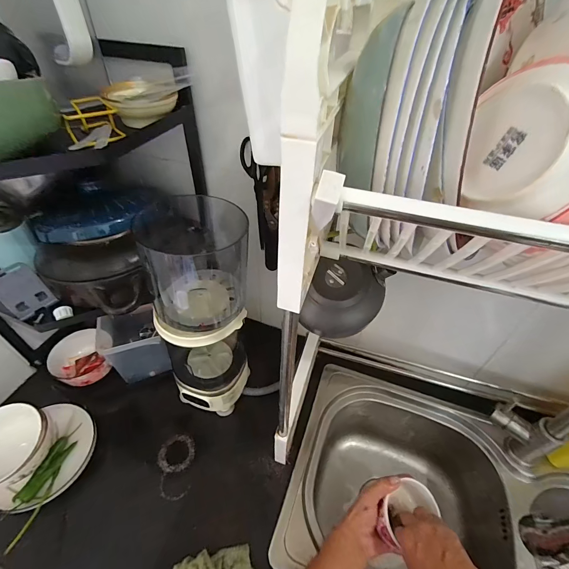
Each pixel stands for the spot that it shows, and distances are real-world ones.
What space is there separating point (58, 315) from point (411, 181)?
0.53 metres

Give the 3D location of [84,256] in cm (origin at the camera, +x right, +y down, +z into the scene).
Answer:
(-29.8, -4.2, 45.0)

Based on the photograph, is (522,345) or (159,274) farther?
(522,345)

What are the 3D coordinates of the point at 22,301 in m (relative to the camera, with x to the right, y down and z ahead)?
(-0.419, 0.027, 0.483)

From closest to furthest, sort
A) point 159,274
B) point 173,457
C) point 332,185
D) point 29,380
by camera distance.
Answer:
1. point 332,185
2. point 159,274
3. point 173,457
4. point 29,380

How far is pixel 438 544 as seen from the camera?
0.38 meters

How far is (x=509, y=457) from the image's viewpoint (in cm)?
58.5

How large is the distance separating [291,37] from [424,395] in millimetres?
702

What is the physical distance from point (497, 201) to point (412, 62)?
0.09 metres

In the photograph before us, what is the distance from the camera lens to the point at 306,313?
410 mm

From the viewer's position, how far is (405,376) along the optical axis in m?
0.68

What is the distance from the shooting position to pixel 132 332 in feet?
2.35

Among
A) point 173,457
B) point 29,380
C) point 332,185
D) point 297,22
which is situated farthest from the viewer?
point 29,380

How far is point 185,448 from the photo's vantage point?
0.58 meters

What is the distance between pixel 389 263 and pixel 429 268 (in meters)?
0.04

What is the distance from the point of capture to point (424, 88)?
6.69 inches

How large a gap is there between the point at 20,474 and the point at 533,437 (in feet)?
2.87

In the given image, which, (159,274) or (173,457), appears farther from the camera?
(173,457)

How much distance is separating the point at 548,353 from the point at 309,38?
716 millimetres

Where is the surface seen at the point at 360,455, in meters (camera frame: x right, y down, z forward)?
(0.188, 0.425, 0.748)

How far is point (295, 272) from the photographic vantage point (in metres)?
0.23

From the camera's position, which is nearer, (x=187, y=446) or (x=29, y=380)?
(x=187, y=446)

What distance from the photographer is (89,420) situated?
0.59 meters
